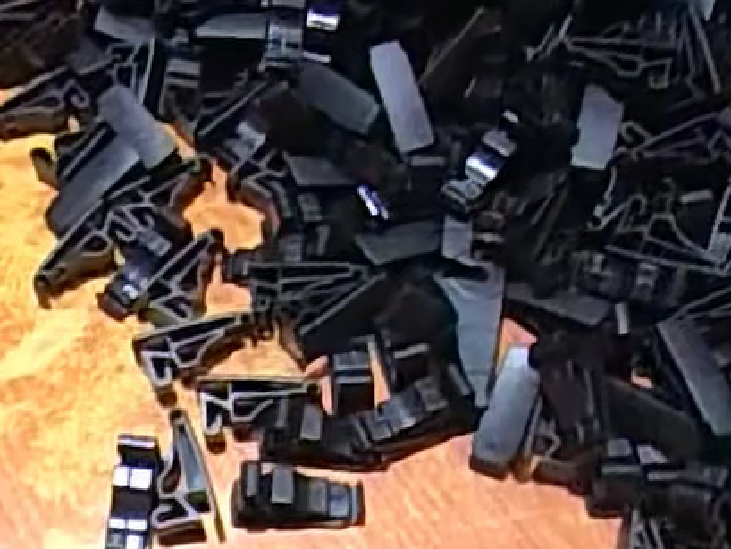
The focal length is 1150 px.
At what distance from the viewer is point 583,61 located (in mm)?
299

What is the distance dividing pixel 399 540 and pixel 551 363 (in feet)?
0.18

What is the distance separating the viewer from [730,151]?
29.1 centimetres

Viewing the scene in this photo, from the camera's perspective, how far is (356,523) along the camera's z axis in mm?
266

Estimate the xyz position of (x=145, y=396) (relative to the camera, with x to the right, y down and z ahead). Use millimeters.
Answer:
(-54, 30, 281)

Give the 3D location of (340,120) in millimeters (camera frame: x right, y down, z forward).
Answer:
(-7, -41, 307)

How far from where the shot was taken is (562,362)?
27.0 centimetres

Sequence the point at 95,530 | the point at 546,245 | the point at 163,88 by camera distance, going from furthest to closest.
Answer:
the point at 163,88
the point at 546,245
the point at 95,530

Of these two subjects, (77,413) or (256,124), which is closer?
(77,413)

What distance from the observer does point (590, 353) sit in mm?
272

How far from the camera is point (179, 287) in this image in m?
0.29

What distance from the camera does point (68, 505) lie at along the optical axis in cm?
26.5

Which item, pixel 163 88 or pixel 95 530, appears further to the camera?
pixel 163 88

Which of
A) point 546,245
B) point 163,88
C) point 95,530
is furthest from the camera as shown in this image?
point 163,88

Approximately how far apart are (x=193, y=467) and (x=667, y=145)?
0.454ft

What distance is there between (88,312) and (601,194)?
13.3 cm

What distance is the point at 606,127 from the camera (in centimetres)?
29.8

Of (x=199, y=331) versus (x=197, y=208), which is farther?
(x=197, y=208)

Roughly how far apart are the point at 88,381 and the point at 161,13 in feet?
0.36

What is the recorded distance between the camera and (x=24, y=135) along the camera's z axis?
12.63 inches

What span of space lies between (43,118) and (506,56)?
0.13 metres

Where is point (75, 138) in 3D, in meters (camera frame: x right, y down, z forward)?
(-0.080, -0.038, 0.315)

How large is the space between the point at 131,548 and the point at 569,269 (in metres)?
0.13
